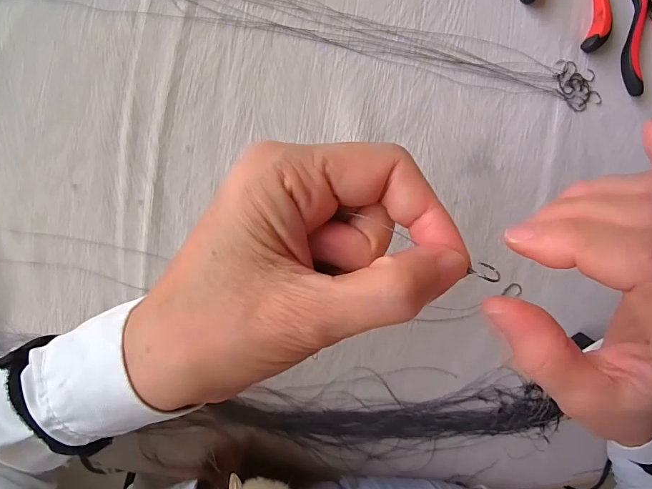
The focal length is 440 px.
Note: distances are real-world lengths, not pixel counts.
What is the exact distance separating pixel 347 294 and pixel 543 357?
0.062 m

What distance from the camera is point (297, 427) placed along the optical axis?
262 millimetres

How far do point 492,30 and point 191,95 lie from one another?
0.179 metres

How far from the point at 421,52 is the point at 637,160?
173 millimetres

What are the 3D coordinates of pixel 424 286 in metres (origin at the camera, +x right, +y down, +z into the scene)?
(0.027, 0.012, 0.116)

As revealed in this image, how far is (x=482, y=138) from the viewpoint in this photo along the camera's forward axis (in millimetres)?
239

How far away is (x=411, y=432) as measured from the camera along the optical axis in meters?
0.266

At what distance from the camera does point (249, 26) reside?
219mm

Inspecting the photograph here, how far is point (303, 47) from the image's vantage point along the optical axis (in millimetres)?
223

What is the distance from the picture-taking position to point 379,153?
0.129 m

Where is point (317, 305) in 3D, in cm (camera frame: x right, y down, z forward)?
(-0.2, 1.6, 11.4)

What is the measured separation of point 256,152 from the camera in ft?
0.409

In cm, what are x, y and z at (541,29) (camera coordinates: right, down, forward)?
(13.2, -13.6, 22.8)

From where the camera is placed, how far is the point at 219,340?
0.114 m

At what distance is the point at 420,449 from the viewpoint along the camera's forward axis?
27.2cm
